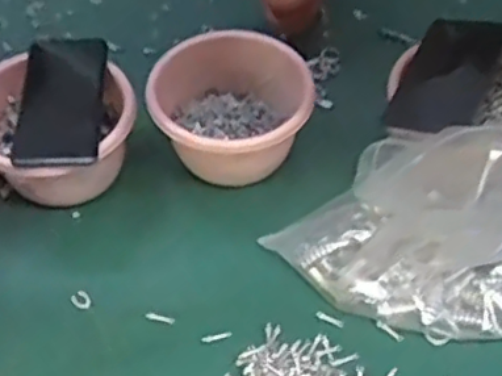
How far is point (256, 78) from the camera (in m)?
0.71
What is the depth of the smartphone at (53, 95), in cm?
70.2
